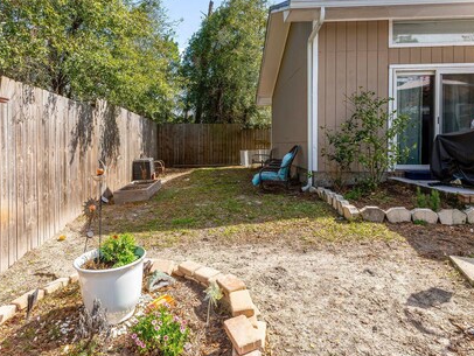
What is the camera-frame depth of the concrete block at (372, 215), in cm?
378.7
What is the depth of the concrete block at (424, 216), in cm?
368.0
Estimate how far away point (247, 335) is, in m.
1.619
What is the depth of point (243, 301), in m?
1.891
